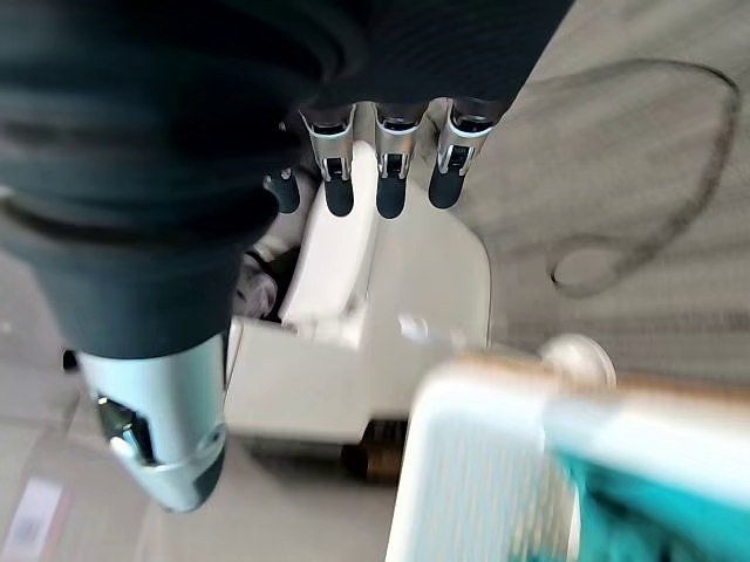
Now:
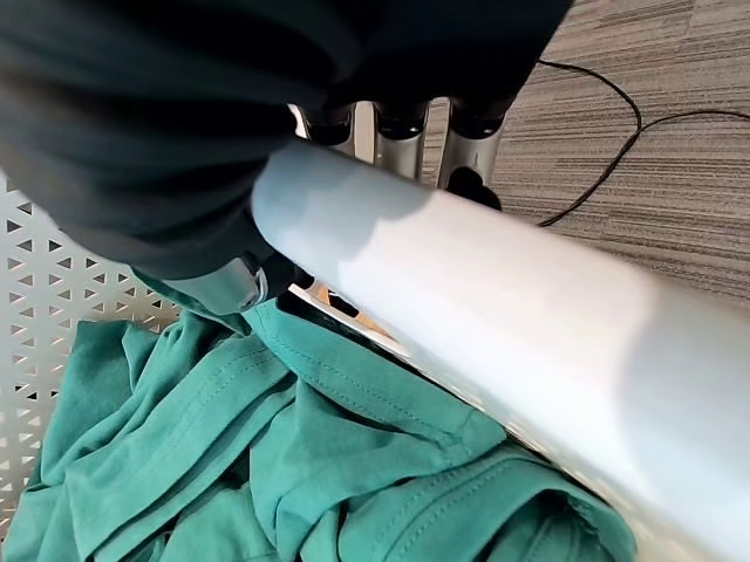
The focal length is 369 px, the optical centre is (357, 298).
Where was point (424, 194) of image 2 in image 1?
moved
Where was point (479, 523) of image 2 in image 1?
out of view
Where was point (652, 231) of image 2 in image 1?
out of view
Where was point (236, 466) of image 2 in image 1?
out of view
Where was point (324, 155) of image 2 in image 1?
moved
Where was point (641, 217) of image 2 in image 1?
out of view
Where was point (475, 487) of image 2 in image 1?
out of view
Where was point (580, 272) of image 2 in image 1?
moved
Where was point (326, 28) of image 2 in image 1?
on the gripper
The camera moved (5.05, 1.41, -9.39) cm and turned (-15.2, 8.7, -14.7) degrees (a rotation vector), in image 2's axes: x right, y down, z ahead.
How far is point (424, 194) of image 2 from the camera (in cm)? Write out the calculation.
In image 1: it moved, so can't triangulate
Depth ≈ 6.0 cm
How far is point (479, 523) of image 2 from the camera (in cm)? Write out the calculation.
In image 1: out of view, so can't triangulate
Depth ≈ 11.0 cm
